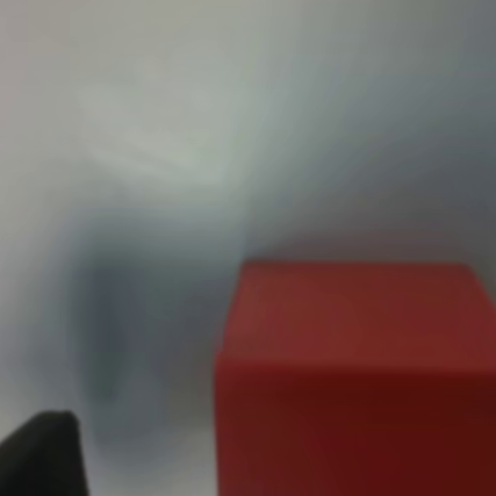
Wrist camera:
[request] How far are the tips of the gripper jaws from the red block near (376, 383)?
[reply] That's about 1.4 in.
